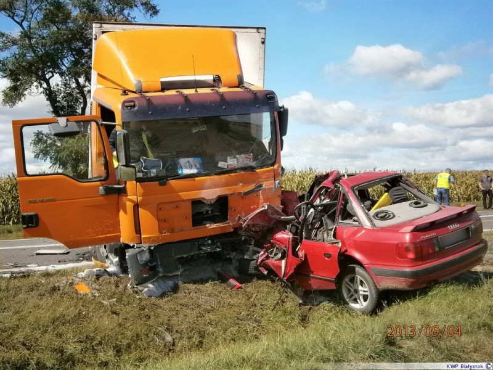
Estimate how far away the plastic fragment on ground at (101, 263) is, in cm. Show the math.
Endpoints: (91, 259), (108, 267)
Real size ≈ 33.0 cm
Size in pixels = √((108 - 91)² + (267 - 259)²) = 19 px
Focal length ≈ 500 px
Depth = focal length · real size / size in pixels = 500 · 33.0 / 19 = 868.4 cm
